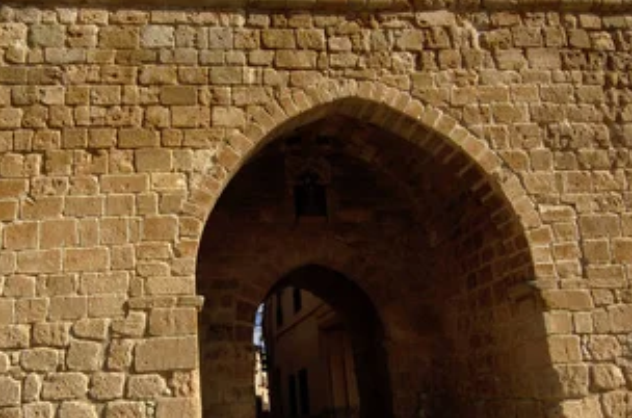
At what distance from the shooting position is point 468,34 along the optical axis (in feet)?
21.1

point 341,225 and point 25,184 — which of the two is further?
point 341,225

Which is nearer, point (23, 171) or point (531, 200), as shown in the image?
point (23, 171)

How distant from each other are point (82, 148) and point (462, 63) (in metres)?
3.58

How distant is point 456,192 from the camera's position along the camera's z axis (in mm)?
6875

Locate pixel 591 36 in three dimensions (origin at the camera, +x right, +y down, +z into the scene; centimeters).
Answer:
(264, -166, 673)

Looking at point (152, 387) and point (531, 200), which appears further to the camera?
point (531, 200)

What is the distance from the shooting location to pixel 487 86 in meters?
6.30

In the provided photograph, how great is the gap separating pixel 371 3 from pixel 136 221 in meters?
3.04

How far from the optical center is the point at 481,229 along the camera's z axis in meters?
6.70

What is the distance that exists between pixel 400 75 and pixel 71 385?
395 cm

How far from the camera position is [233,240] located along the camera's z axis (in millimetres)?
7886

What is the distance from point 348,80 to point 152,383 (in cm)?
319

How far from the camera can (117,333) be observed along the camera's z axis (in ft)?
15.7

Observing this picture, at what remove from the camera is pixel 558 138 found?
6274mm

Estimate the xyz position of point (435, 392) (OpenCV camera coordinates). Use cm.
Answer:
(144, 225, 794)

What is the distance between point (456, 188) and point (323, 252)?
2.05 meters

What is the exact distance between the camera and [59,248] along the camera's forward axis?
16.1 ft

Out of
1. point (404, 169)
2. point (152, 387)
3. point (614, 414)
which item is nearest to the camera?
point (152, 387)

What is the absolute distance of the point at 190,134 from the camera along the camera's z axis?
5.48 m

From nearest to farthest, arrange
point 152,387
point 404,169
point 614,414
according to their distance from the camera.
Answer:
point 152,387
point 614,414
point 404,169

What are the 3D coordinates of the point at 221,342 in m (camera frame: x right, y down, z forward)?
(-1.15, 1.60, 7.53)

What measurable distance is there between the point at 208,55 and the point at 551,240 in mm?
3461
